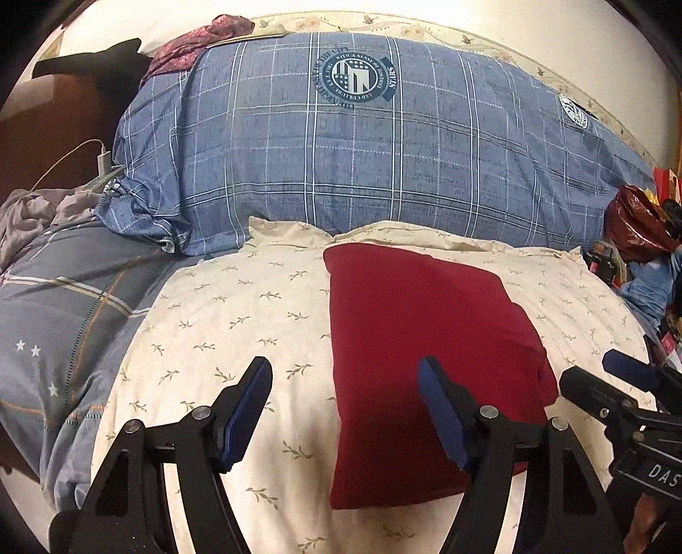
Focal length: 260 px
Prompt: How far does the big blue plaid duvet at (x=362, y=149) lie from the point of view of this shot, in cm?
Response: Roughly 40.9 cm

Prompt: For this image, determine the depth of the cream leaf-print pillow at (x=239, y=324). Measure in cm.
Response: Roughly 27.2 cm

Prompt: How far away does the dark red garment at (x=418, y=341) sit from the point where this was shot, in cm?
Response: Roughly 18.9 cm

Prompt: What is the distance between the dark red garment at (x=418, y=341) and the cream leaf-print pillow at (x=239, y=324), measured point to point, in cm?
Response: Roughly 19.1 cm

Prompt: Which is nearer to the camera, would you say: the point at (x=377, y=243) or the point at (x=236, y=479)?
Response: The point at (x=236, y=479)

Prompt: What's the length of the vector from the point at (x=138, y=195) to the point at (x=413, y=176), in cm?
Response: Roughly 51.0 cm

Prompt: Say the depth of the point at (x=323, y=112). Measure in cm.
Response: Roughly 38.2 cm

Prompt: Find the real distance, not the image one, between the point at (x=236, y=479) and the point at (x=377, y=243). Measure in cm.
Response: Roughly 39.2 cm

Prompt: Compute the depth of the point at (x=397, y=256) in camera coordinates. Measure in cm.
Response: Roughly 27.0 cm

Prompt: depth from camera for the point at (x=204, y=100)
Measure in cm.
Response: Roughly 34.9 cm

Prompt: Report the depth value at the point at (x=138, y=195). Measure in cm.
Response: Roughly 34.8 cm

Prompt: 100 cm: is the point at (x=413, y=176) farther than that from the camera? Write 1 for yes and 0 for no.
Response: 0

